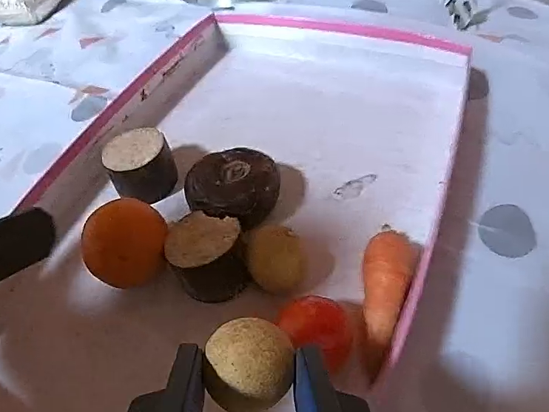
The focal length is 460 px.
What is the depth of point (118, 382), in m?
0.18
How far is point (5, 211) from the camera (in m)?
0.26
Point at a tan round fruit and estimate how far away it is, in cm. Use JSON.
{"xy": [248, 365], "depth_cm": 11.1}
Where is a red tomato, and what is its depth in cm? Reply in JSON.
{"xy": [317, 322], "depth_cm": 15.6}
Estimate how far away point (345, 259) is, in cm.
19.7
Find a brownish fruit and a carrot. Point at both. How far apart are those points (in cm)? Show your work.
Brownish fruit: at (277, 257), depth ≈ 17.8 cm
Carrot: at (384, 278), depth ≈ 16.8 cm
Difference across the image ≈ 4.1 cm
Depth difference = 17.8 − 16.8 = 1.0 cm
Total distance = √(difference across the image² + depth difference²) = √(4.1² + 1.0²) = 4.2 cm
